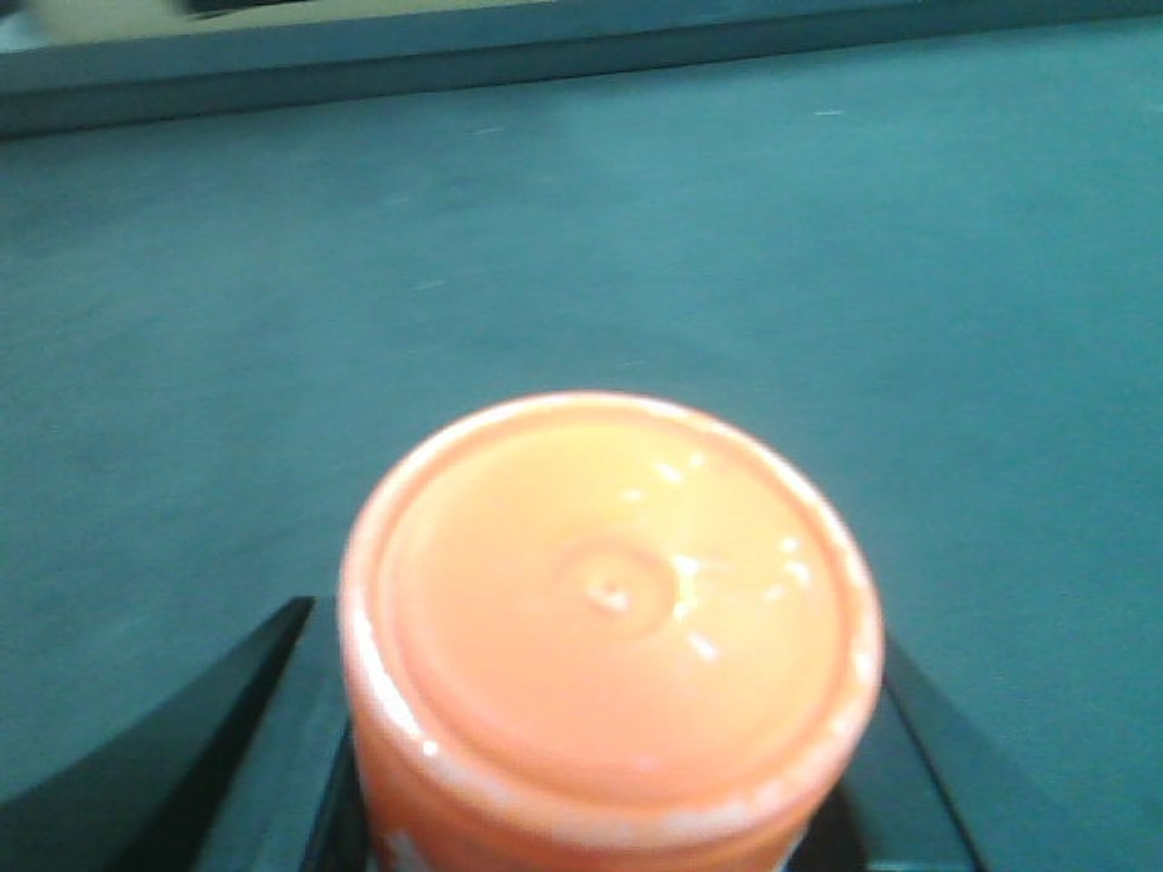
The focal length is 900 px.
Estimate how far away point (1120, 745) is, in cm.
41.7
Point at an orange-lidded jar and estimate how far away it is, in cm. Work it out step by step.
Location: (611, 616)
Edge pixels: (342, 632), (880, 632)
Apparent span = 880 - 342 = 538 px
Real span ≈ 5.0 cm
Distance = focal length × real span / apparent span = 900 × 5.0 / 538 = 8.4 cm
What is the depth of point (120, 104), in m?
0.771
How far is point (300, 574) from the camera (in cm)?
48.7
